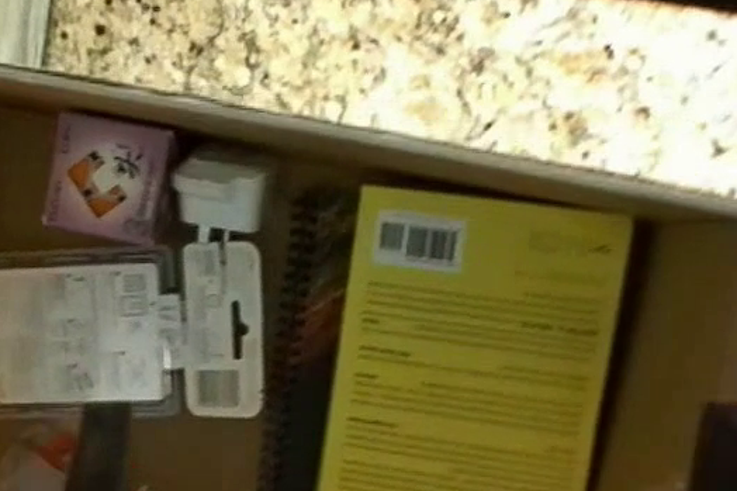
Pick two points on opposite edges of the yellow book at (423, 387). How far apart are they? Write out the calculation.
Actual span: about 17.7 cm
Edge pixels: (277, 366), (602, 414)
Apparent span = sqrt((602 - 277)^2 + (414 - 366)^2) = 329 px
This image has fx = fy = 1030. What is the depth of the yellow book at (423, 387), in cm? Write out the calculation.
Distance from the camera = focal length * actual span / apparent span = 1030 * 17.7 / 329 = 55.4 cm
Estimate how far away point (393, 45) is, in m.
0.574
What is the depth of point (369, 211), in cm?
54.5
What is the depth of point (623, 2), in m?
0.551
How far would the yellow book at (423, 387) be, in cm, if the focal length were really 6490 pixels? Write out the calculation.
Distance from the camera = focal length * actual span / apparent span = 6490 * 17.7 / 329 = 349.2 cm
